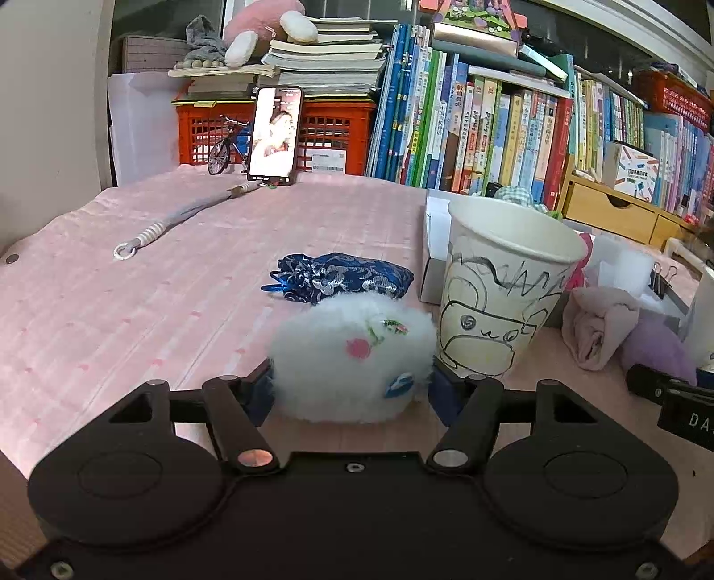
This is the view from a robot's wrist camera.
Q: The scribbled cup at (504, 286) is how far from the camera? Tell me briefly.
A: Looking through the camera, the scribbled cup at (504, 286) is about 135 mm away.
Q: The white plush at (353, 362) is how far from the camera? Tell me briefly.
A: Looking through the camera, the white plush at (353, 362) is about 121 mm away.
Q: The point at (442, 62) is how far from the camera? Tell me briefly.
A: Looking through the camera, the point at (442, 62) is about 462 mm away.
